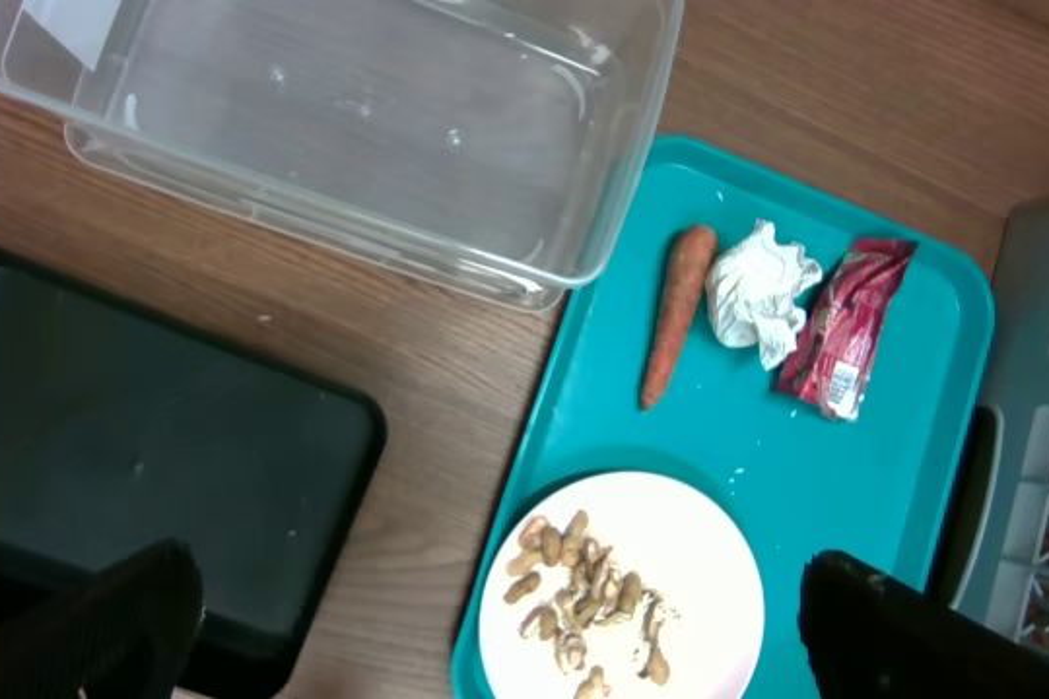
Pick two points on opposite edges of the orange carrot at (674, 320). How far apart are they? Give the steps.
Real span: about 12.4 cm
Opposite edges: (649, 409), (701, 226)
Apparent span = sqrt((701 - 649)^2 + (409 - 226)^2) = 190 px
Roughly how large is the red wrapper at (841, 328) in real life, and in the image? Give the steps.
Real span: about 12.4 cm
Opposite edges: (815, 403), (872, 240)
Apparent span = sqrt((872 - 815)^2 + (403 - 240)^2) = 173 px
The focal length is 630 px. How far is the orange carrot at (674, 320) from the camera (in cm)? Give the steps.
Distance = focal length * real span / apparent span = 630 * 12.4 / 190 = 41.1 cm
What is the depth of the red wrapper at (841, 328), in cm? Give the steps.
Distance = focal length * real span / apparent span = 630 * 12.4 / 173 = 45.2 cm
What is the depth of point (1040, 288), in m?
0.439
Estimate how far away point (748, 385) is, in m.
0.439
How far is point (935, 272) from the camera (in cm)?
46.5
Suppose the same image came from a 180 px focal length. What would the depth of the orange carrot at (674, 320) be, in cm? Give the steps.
Distance = focal length * real span / apparent span = 180 * 12.4 / 190 = 11.7 cm
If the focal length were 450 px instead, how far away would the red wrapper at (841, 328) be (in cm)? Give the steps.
Distance = focal length * real span / apparent span = 450 * 12.4 / 173 = 32.3 cm
